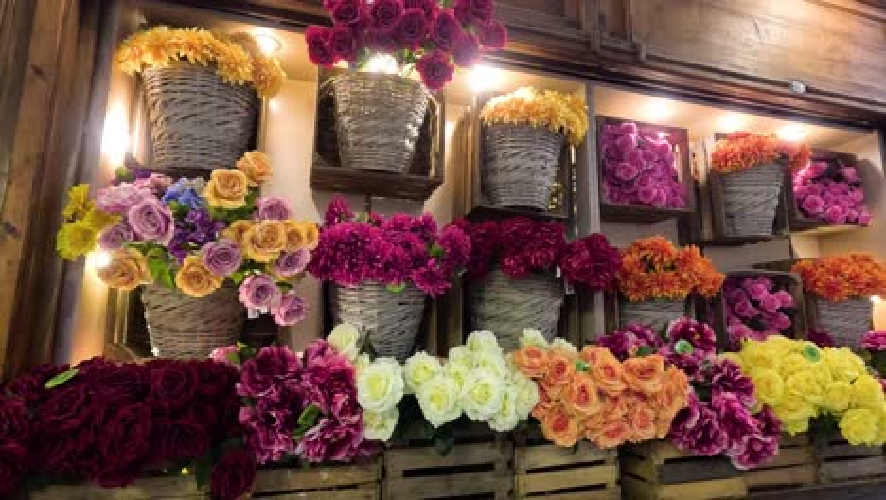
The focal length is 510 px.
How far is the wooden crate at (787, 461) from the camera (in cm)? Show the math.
Endpoints: (744, 474), (818, 474)
Physical size ≈ 17.0 cm
Size in pixels = 818 − 744 = 74 px
Distance from the camera = focal length × physical size ÷ size in pixels = 510 × 17.0 ÷ 74 = 117.2 cm
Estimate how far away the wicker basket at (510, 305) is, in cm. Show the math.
Endpoints: (468, 302), (563, 302)
Physical size ≈ 23.5 cm
Size in pixels = 563 − 468 = 95 px
Distance from the camera = focal length × physical size ÷ size in pixels = 510 × 23.5 ÷ 95 = 126.2 cm
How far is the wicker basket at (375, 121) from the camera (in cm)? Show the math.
Endpoints: (380, 72), (380, 170)
Physical size ≈ 23.4 cm
Size in pixels = 170 − 72 = 98 px
Distance from the camera = focal length × physical size ÷ size in pixels = 510 × 23.4 ÷ 98 = 121.8 cm
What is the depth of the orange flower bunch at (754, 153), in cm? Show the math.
Endpoints: (711, 152), (811, 151)
Physical size ≈ 31.6 cm
Size in pixels = √((811 − 711)² + (152 − 151)²) = 100 px
Distance from the camera = focal length × physical size ÷ size in pixels = 510 × 31.6 ÷ 100 = 161.2 cm
